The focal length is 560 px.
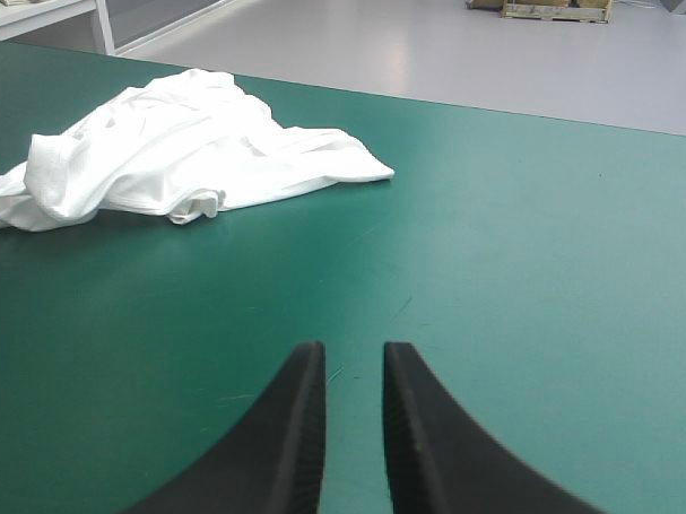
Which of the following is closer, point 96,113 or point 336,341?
point 336,341

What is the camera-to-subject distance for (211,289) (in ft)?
1.35

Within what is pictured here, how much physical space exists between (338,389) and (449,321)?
3.92 inches

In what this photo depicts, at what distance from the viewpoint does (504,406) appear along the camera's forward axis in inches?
13.27

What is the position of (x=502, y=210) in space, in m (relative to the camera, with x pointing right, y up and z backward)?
(0.148, 0.043, -0.517)

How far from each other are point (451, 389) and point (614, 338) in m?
0.13

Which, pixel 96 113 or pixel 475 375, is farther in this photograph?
pixel 96 113

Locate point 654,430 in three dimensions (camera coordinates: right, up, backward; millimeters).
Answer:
(179, -100, -328)

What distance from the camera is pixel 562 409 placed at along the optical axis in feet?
1.11

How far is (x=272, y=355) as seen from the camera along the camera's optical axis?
0.36 m

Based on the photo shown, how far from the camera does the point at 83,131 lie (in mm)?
504

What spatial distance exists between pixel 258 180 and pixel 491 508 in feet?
1.61

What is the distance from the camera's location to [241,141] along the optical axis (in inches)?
22.79

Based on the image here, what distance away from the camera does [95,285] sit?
1.350ft

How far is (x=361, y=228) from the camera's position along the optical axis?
48.4cm

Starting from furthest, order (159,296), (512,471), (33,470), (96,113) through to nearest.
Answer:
1. (96,113)
2. (159,296)
3. (33,470)
4. (512,471)

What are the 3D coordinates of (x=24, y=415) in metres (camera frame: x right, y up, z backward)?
(-0.179, -0.089, -0.320)

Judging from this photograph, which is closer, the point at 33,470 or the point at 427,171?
the point at 33,470

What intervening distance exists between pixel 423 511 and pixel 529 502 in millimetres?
13

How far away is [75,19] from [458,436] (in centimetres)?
262.0

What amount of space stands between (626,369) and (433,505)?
1.142ft

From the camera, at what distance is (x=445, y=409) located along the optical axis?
0.296ft

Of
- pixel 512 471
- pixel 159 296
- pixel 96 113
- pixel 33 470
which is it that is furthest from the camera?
pixel 96 113
